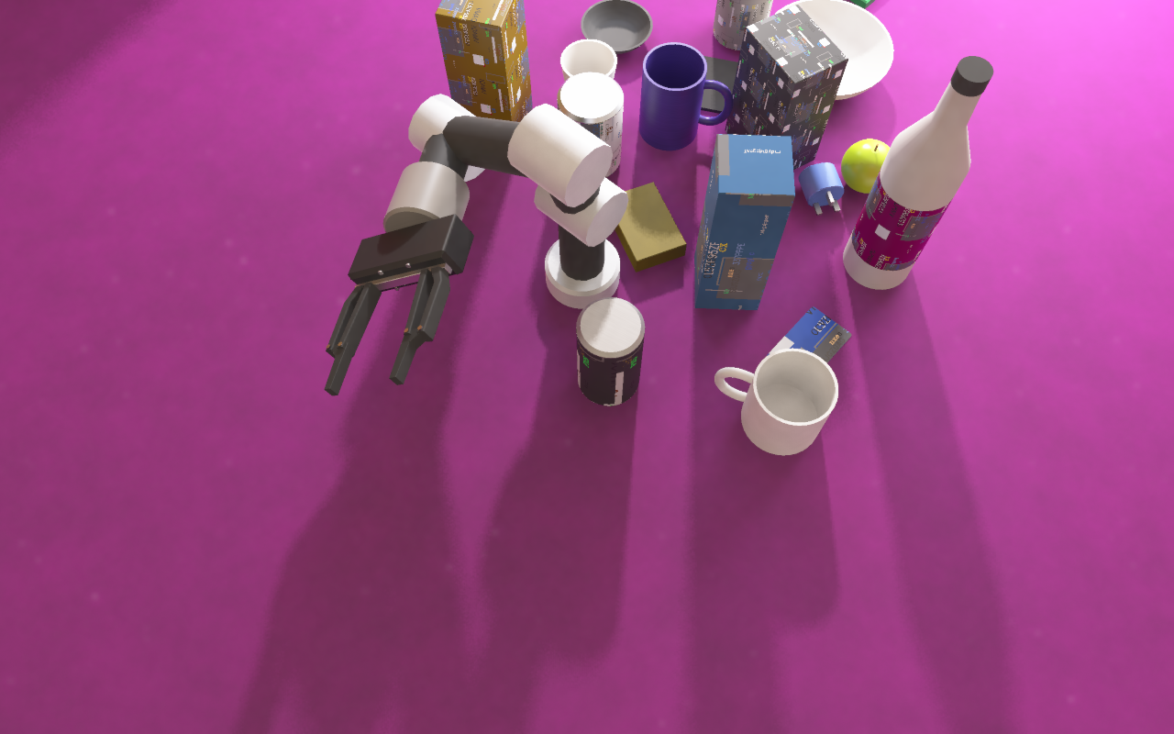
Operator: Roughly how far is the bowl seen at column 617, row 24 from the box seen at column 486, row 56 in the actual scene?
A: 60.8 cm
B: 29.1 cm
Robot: B
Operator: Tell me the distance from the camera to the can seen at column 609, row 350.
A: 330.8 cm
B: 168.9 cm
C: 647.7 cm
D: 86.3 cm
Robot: D
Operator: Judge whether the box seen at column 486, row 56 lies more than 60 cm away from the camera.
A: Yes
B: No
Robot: A
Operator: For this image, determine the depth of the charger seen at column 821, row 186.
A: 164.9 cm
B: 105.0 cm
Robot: B
